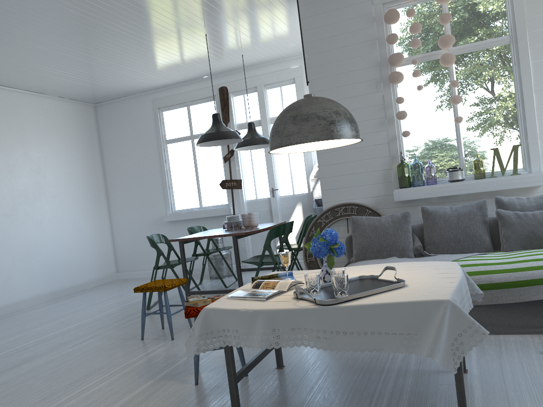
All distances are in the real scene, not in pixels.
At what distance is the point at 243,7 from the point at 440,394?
16.0 ft

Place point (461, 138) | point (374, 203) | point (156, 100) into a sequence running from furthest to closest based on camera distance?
point (156, 100)
point (374, 203)
point (461, 138)

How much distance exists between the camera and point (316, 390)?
311 centimetres

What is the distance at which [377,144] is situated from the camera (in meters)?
5.41

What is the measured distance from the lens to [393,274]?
304 cm

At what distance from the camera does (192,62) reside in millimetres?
7765

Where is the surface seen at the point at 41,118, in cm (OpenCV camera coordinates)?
(-413, -168, 845)

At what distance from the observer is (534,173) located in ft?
15.5

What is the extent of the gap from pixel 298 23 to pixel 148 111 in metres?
3.96

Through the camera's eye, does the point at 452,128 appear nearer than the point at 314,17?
Yes

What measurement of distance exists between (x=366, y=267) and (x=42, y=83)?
687 cm

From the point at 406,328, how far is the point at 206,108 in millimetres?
7268

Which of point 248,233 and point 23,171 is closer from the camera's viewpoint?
point 248,233

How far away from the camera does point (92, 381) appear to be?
3805 millimetres

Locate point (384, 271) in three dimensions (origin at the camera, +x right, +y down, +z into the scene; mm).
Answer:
(764, 402, 3172)

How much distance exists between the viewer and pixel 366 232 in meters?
4.90

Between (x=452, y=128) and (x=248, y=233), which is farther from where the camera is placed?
(x=248, y=233)

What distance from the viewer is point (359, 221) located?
16.4 ft

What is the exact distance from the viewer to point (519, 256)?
4014mm

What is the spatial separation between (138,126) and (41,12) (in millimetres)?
4156

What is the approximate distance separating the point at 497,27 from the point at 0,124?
24.0ft

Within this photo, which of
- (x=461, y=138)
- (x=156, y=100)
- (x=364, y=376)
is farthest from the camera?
(x=156, y=100)

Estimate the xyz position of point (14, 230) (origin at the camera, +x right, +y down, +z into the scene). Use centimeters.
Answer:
(-421, 31, 769)
